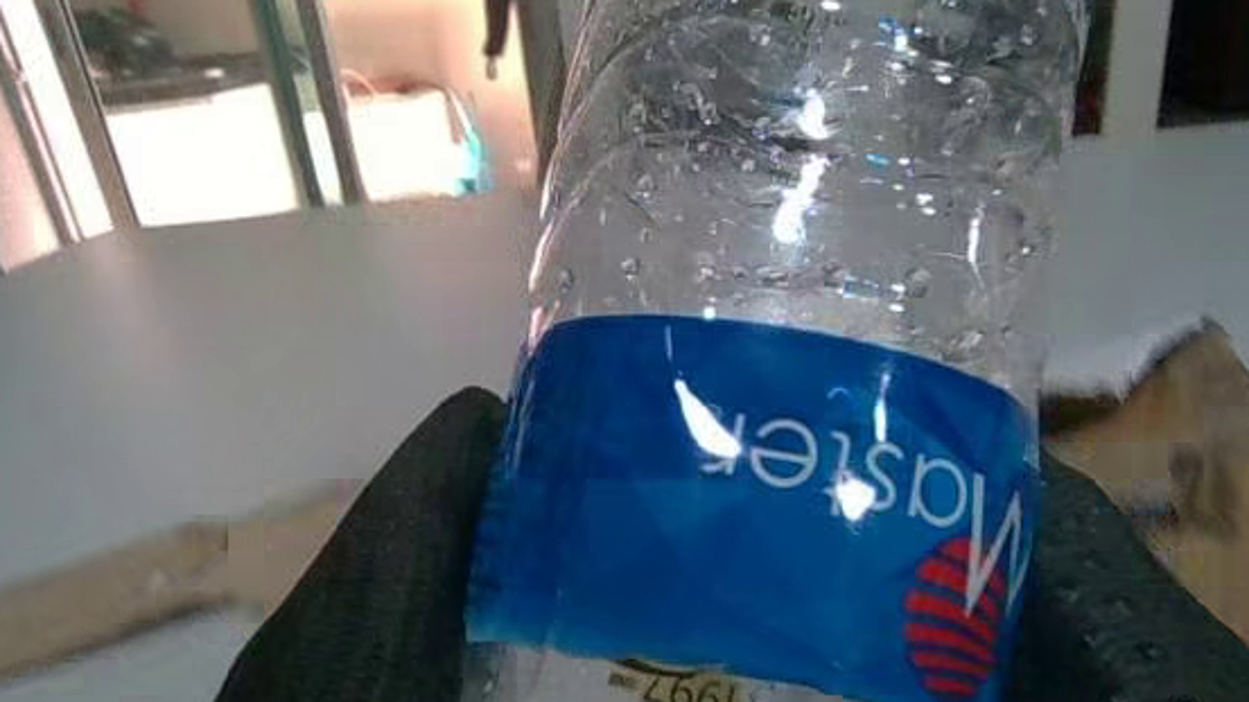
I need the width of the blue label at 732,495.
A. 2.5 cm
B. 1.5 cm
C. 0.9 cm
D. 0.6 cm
A
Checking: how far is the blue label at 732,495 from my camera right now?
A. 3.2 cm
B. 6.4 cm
B
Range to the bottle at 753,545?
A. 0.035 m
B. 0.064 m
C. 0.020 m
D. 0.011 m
B
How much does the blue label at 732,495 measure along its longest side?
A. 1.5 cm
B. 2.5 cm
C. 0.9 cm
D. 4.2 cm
D
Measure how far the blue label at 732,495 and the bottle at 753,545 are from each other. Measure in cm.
0.4 cm
